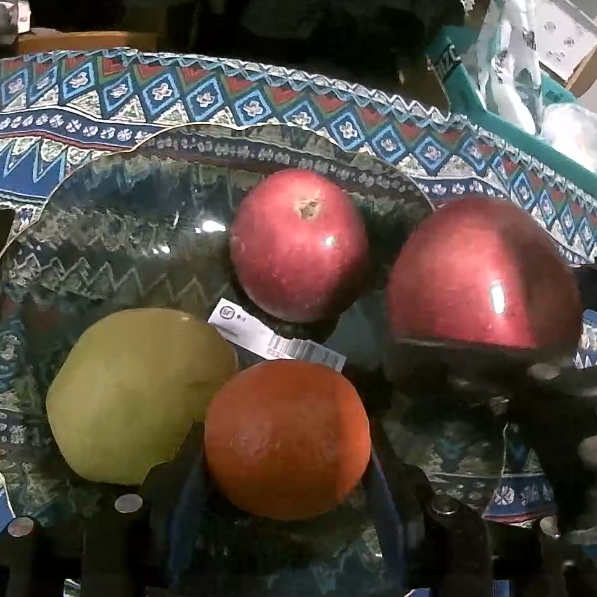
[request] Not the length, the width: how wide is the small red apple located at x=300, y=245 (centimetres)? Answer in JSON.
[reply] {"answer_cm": 7.1}
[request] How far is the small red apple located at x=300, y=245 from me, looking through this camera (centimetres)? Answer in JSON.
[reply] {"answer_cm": 15.9}
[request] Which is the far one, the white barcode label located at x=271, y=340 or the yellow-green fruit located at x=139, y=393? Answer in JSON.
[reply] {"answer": "white barcode label"}
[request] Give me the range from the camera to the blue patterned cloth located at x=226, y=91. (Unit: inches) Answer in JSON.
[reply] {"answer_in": 9.4}
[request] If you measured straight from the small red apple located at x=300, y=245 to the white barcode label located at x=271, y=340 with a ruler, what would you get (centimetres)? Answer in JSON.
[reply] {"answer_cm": 5.7}
